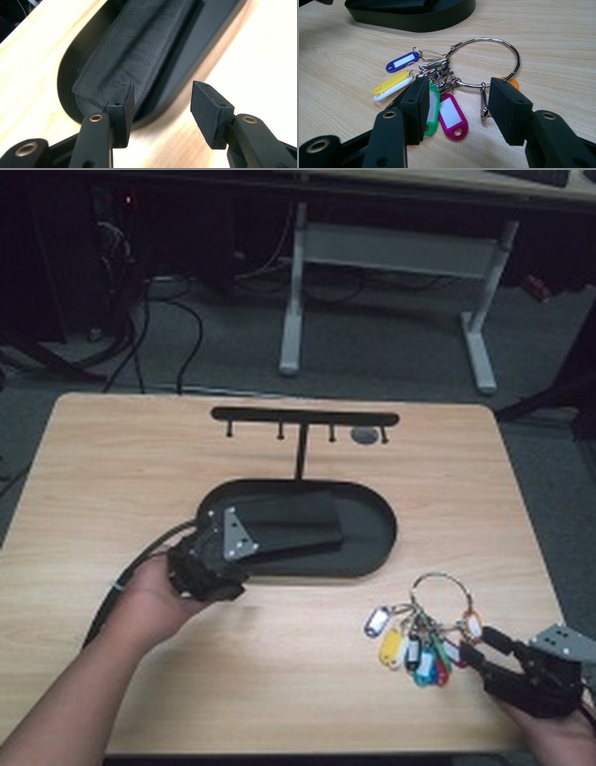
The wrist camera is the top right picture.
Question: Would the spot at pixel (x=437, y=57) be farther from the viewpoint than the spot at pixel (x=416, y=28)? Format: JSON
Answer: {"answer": false}

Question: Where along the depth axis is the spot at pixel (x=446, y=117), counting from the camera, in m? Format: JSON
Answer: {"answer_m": 0.138}

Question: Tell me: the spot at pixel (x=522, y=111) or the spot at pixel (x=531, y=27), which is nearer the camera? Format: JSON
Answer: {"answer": "spot at pixel (x=522, y=111)"}

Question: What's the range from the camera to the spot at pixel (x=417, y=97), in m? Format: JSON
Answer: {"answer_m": 0.078}

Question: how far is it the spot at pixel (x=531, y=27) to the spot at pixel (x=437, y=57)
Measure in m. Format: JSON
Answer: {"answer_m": 0.134}

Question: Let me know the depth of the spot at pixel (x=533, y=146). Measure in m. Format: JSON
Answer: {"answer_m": 0.065}

